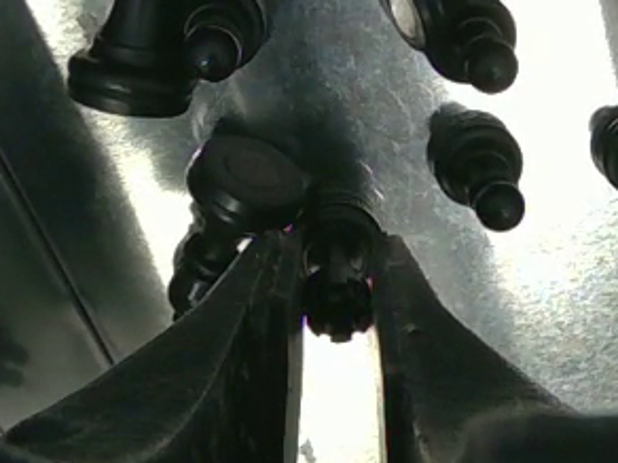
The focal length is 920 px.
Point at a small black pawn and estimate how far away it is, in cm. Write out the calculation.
Location: (473, 157)
Opposite edges: (432, 171), (521, 171)
Size in pixels = 521 - 432 = 89 px
True size ~ 1.6 cm
Distance = focal length * true size / size in pixels = 920 * 1.6 / 89 = 16.5 cm
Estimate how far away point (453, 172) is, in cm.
16.1
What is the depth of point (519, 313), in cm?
18.2
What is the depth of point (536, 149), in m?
0.169
